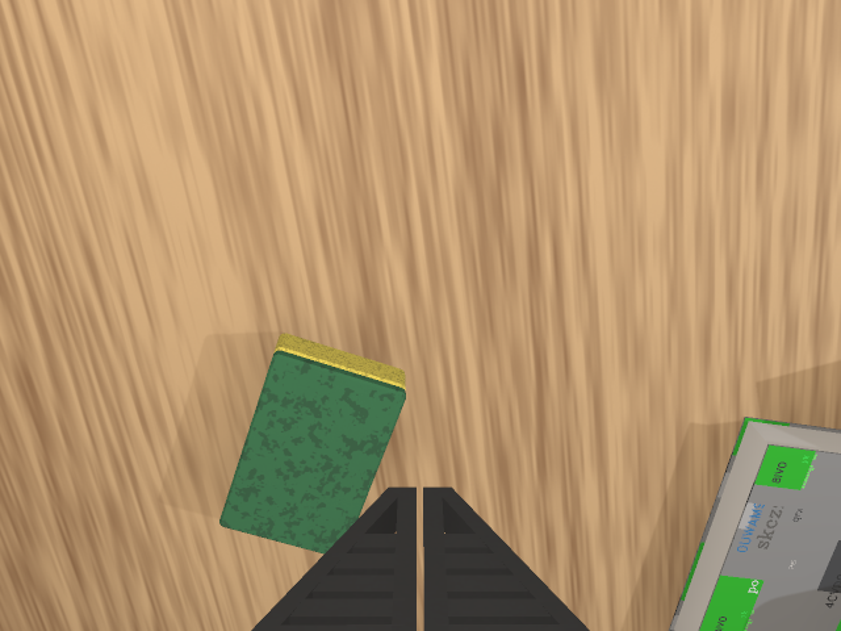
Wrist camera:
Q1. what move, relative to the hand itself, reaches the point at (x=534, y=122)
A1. 0.044 m right; 0.014 m up; 0.214 m forward

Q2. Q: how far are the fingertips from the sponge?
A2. 0.216 m

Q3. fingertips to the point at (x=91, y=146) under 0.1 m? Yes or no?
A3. No

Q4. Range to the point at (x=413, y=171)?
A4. 0.311 m

